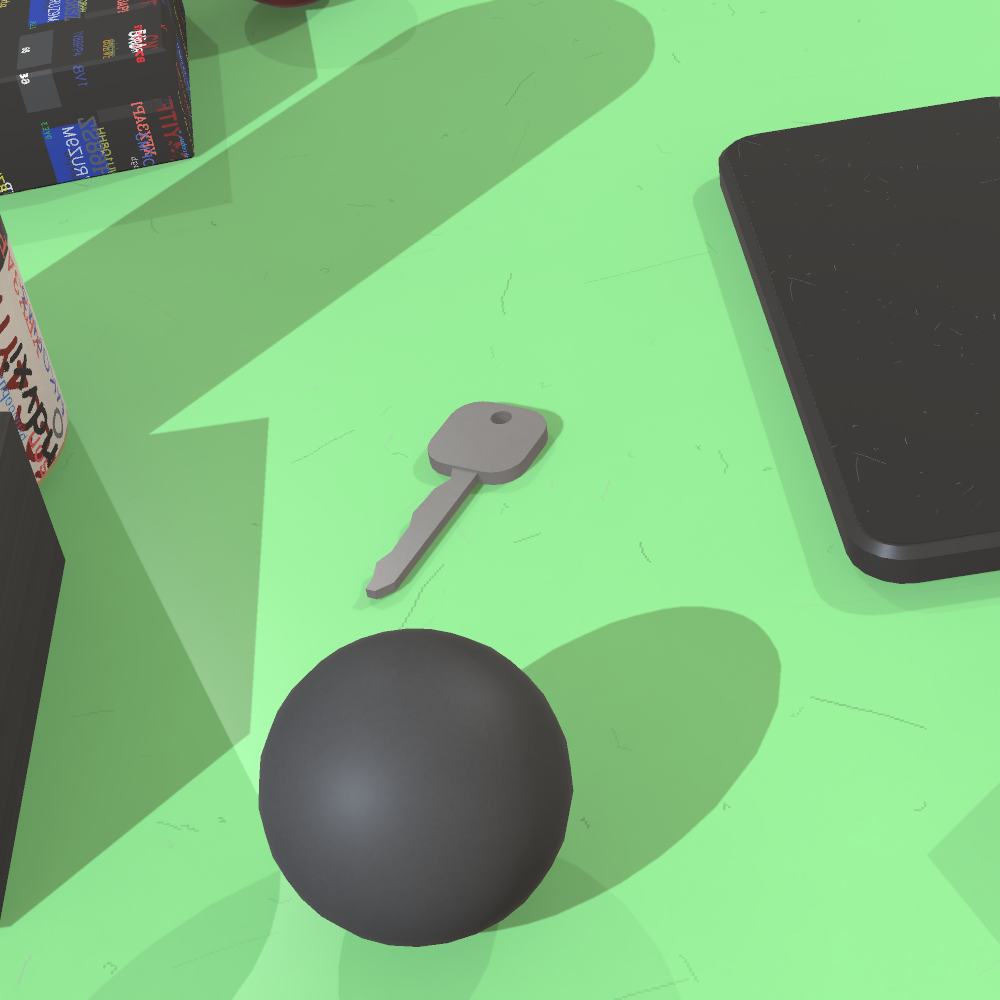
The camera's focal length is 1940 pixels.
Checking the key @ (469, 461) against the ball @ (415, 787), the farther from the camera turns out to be the key.
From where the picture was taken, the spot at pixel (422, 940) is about 25cm away.
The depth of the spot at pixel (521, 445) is 35cm.
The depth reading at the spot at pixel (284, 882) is 28cm.
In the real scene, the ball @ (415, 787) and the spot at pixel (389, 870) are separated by 1cm, point to point.
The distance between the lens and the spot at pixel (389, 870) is 24cm.
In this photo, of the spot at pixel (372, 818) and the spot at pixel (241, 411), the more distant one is the spot at pixel (241, 411).
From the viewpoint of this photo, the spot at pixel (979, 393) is 34cm away.
